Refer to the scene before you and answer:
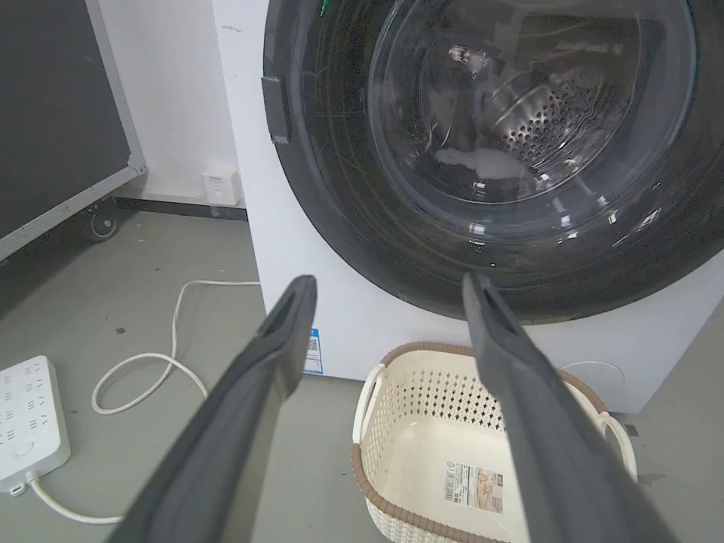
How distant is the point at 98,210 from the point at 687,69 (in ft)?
4.196

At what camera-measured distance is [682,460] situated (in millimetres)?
523

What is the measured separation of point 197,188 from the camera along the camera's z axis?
114.6 cm

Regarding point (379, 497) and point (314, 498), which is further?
point (314, 498)

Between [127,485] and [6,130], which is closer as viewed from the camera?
[127,485]

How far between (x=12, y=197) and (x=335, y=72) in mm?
818

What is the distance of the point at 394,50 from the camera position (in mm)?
356

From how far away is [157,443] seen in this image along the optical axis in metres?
0.591

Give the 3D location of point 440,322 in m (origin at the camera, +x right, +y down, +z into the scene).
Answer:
(0.111, 0.074, 0.522)

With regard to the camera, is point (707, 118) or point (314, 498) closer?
point (707, 118)

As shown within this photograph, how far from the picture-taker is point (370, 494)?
0.373m

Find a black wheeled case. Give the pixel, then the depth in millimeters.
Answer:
[5,136], 747 millimeters

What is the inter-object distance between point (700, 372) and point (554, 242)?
559 mm

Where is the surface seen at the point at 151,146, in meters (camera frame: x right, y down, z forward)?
(-0.607, -0.362, 1.094)

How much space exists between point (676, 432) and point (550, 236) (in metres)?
0.462

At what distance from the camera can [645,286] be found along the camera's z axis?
0.372 meters

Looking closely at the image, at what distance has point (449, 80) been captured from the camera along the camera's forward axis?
372 mm

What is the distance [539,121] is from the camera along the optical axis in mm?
377

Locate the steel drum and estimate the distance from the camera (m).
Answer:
(555, 121), 0.373 m
